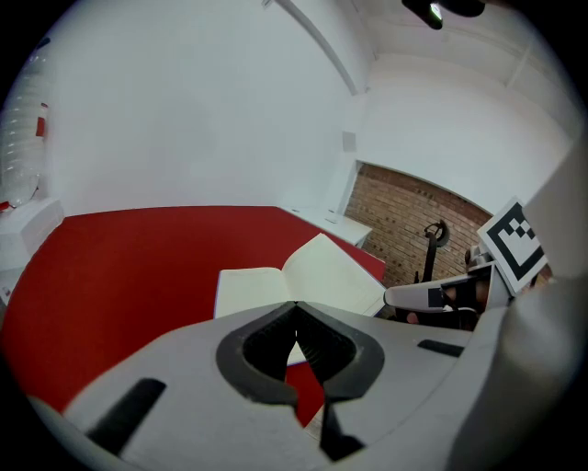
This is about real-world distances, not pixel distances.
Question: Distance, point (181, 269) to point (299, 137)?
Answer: Around 41.1 in.

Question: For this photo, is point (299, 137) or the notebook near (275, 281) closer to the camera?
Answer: The notebook near (275, 281).

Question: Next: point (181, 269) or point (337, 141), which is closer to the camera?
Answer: Point (181, 269) is nearer.

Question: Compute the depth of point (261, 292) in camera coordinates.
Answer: The camera is 10.5 in from point (261, 292).

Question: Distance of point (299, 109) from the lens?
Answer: It's 30.1 in away.

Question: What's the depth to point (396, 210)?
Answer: 53.6 in from the camera.

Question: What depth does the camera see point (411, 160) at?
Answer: Looks like 42.1 in.

